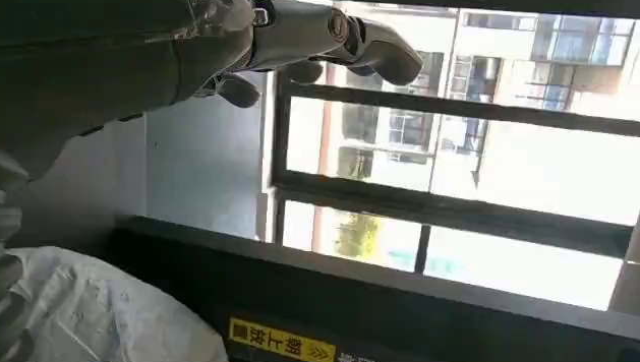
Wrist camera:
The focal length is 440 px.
**Question:** the point at x=374, y=343 vs the point at x=173, y=292, which is further away
**Answer:** The point at x=173, y=292

**Question:** the point at x=354, y=337 vs the point at x=130, y=266, which is further away
**Answer:** The point at x=130, y=266

**Question:** the point at x=282, y=358 vs the point at x=499, y=318, which is further away
**Answer:** The point at x=282, y=358

